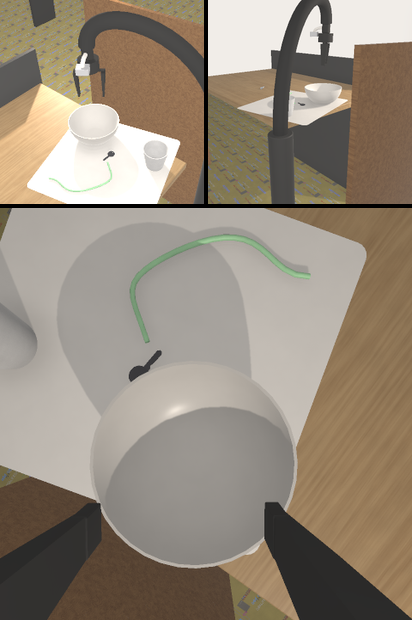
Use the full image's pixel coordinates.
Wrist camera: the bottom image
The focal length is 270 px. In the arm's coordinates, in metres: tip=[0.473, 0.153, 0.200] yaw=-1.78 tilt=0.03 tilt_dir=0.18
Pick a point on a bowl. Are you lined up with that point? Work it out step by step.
Bowl: at (192, 463)
Spot straight below the gripper: (196, 455)
Error right in the picture ≈ -0.005 m
Error up in the picture ≈ -0.010 m
Picture right, in the arm's axes = (cos(yaw), sin(yaw)) = (cos(-1.78), sin(-1.78)) = (-0.208, -0.978)
Picture up, in the arm's axes = (-sin(yaw), cos(yaw)) = (0.978, -0.208)
Move = error right × picture right + error up × picture up = -0.005 × (-0.208, -0.978) + (-0.010) × (0.978, -0.208) = (-0.009, 0.007) m
Target = tip + move = (0.473, 0.153) + (-0.009, 0.007) = (0.464, 0.160) m
Length of the move = √((-0.009)² + 0.007²) = 0.011 m
Lined up (within 0.02 m)? 0.011 < 0.02, so yes
